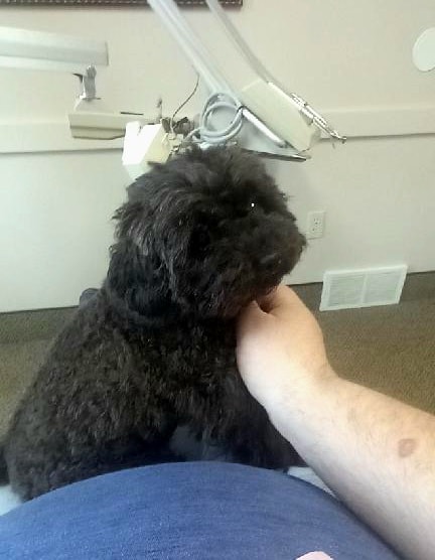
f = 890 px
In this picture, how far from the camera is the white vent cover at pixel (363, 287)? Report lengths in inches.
Its depth is about 147.3 inches.
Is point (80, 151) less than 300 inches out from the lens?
yes
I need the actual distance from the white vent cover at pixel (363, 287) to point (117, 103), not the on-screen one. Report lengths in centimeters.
Looks like 134.9 centimeters.
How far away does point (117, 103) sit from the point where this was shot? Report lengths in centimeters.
Close to 304.0 centimeters.
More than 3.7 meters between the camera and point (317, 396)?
no
